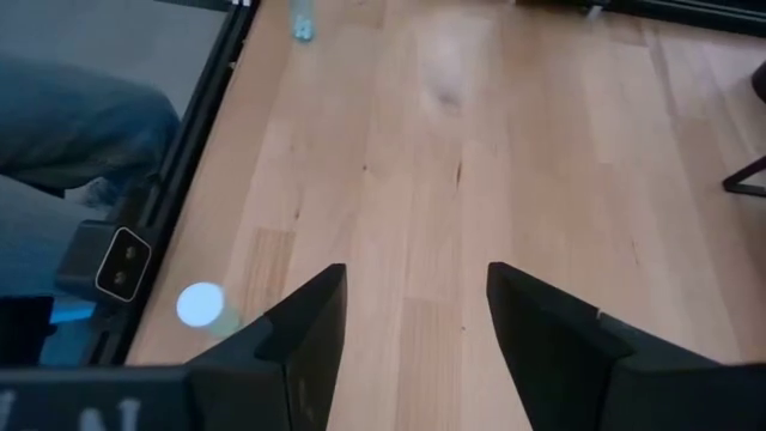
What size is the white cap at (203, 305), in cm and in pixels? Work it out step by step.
Real size ≈ 2.7 cm
Opposite edges: (177, 305), (224, 305)
Size in pixels = 224 - 177 = 47 px
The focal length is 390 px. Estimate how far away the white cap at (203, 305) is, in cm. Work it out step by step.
Depth = focal length · real size / size in pixels = 390 · 2.7 / 47 = 22.4 cm
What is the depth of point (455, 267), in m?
0.33
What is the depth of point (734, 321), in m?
0.33
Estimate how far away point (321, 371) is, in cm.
7.8
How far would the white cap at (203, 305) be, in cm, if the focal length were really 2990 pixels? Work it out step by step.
Depth = focal length · real size / size in pixels = 2990 · 2.7 / 47 = 171.8 cm
